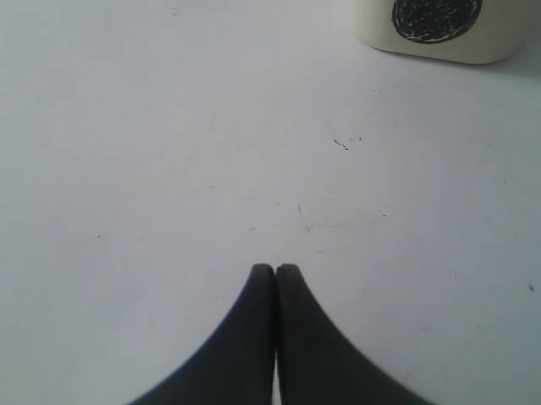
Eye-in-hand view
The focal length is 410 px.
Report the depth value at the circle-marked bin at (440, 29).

35.6 centimeters from the camera.

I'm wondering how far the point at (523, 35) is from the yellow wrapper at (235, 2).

The camera can't see the yellow wrapper from here.

